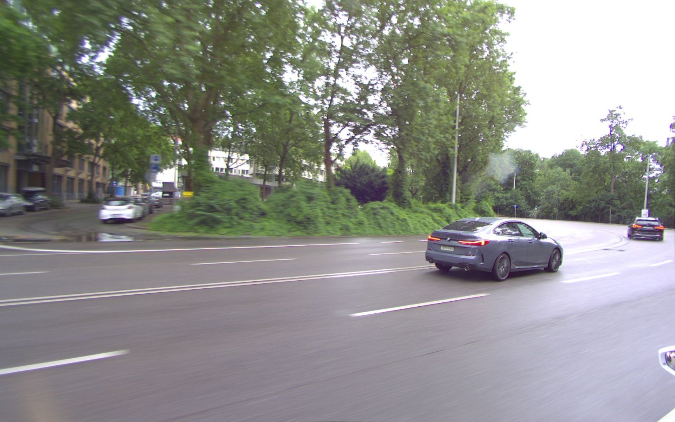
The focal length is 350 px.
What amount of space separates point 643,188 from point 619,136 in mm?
12369

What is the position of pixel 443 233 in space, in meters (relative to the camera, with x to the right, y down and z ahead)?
(2.20, 0.41, 7.37)

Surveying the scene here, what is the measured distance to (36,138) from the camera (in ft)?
123

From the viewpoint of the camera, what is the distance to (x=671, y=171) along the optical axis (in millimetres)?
55973

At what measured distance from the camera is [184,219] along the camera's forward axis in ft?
60.2

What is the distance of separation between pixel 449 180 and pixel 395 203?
971 centimetres

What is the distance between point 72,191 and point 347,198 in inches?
2001

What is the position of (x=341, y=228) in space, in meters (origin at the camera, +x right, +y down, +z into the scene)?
(0.09, 0.93, 21.82)

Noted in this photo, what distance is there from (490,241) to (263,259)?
19.7 ft

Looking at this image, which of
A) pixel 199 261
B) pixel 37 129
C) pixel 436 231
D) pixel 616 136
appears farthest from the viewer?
pixel 616 136

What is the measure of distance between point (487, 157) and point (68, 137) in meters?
45.1

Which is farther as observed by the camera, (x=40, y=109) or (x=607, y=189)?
(x=607, y=189)

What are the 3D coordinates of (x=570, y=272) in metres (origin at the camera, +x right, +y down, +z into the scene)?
(5.96, 1.47, 8.97)

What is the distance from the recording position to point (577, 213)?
250ft

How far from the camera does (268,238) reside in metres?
16.7

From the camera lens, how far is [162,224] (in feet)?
60.2

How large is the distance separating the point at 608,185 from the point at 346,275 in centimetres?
8279

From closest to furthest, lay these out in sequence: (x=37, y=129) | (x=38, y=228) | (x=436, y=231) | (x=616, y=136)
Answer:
(x=436, y=231) → (x=38, y=228) → (x=37, y=129) → (x=616, y=136)

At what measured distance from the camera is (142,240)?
539 inches

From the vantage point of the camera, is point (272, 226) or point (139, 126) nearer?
point (272, 226)

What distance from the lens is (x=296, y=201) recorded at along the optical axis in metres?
20.4

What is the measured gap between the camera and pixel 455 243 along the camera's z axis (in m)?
7.26

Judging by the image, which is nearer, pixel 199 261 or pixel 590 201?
pixel 199 261
